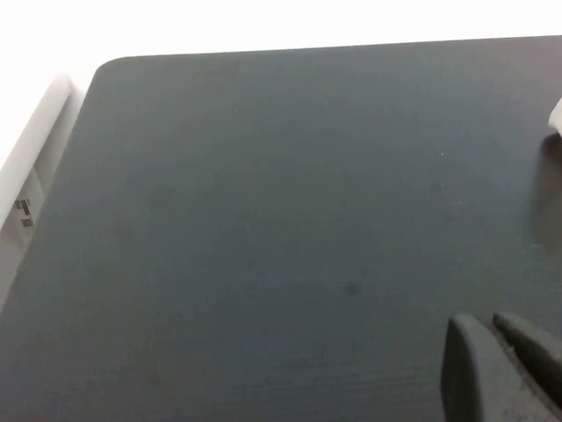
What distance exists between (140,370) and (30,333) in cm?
7.0

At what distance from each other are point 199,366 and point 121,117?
0.864 feet

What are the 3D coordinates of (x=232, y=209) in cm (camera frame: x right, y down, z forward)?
(-3.2, -0.6, 36.8)

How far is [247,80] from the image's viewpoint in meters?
0.501

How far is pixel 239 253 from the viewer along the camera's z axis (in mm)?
337

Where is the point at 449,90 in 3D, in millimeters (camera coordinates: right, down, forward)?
(152, -113, 475)

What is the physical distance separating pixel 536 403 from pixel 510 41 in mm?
548

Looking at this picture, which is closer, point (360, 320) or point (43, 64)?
point (360, 320)

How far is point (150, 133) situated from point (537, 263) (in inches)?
11.98

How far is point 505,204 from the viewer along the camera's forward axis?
1.188 feet

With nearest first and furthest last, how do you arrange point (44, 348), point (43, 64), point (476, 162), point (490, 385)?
point (490, 385) → point (44, 348) → point (476, 162) → point (43, 64)

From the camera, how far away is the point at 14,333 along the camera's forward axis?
0.297m

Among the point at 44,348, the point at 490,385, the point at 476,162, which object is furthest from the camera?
the point at 476,162

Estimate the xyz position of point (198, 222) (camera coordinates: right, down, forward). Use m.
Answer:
(-0.054, 0.003, 0.359)

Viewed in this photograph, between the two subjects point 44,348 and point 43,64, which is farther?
point 43,64

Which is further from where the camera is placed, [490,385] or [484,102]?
[484,102]

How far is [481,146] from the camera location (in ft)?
1.350

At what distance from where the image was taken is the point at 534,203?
362mm

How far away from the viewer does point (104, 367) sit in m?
0.280

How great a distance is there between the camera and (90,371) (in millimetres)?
278

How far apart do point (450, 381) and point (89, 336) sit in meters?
0.234

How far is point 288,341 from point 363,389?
0.153 ft

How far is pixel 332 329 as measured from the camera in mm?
293
